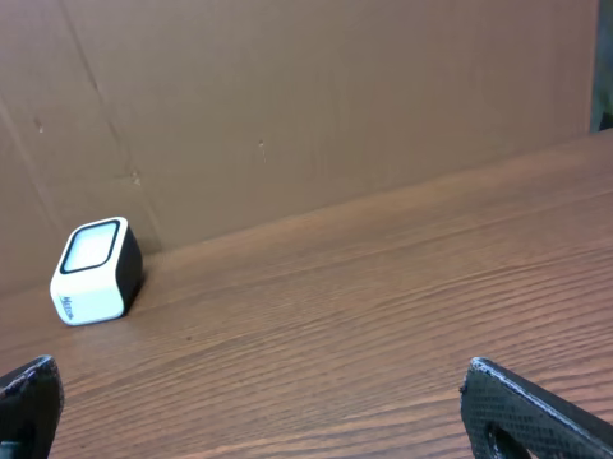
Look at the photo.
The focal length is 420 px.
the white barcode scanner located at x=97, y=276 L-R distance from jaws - left: 19.5 centimeters
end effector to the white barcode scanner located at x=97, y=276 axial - 35.2 centimeters
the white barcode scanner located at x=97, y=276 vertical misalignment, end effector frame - down: 18.6 centimeters
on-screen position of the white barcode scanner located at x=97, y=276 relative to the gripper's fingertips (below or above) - above
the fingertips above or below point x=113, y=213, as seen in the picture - below
